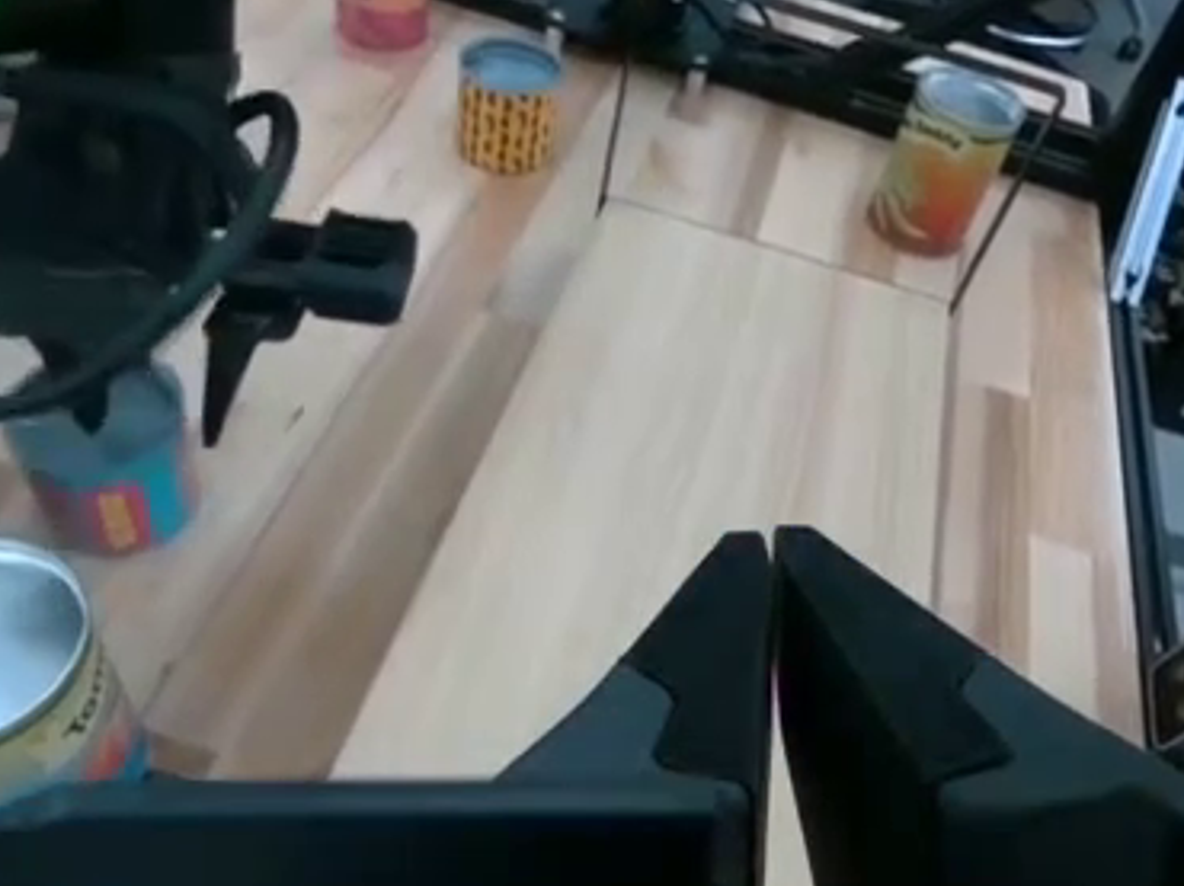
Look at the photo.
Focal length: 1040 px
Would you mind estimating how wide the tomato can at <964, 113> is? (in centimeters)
About 6.2 cm
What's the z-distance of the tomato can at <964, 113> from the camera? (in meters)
About 0.610 m
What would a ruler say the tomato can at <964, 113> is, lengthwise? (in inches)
About 4.4 in
